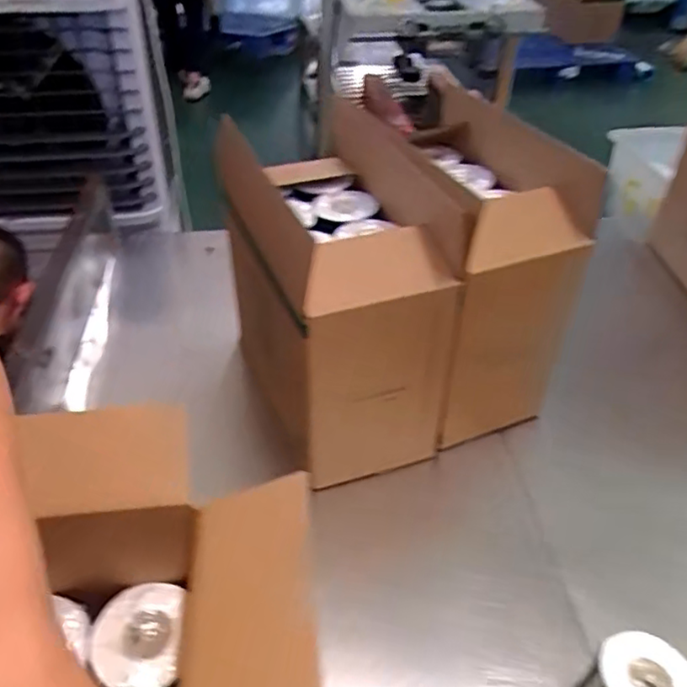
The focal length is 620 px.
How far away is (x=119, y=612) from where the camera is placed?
0.54 meters

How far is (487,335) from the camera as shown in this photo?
2.912ft

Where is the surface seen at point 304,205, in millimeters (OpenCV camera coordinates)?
(-55, -192, 875)

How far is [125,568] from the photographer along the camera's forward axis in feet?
1.80

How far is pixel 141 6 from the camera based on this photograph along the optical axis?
1309 mm

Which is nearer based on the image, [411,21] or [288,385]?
[288,385]

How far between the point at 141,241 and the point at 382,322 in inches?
39.93

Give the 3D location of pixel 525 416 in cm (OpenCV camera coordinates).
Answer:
(29.7, 11.9, 103.1)

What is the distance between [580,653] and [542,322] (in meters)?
0.44

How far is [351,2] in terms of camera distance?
77.01 inches

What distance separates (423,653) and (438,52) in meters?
1.89

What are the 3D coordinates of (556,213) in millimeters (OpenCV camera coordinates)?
(284, -174, 849)

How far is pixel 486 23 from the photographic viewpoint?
206.9cm

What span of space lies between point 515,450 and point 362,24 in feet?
4.88

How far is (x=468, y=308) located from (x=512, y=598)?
0.37 m

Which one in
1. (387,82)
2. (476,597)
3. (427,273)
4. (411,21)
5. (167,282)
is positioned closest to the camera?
(427,273)

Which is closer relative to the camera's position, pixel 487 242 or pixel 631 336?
pixel 487 242

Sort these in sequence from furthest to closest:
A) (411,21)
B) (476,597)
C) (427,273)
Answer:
(411,21)
(476,597)
(427,273)

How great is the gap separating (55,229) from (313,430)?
3.284ft

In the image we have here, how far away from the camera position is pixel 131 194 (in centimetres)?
154.5

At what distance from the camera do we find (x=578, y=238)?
82.2 cm

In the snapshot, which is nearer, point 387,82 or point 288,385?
point 288,385

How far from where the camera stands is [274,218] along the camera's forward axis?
2.529ft
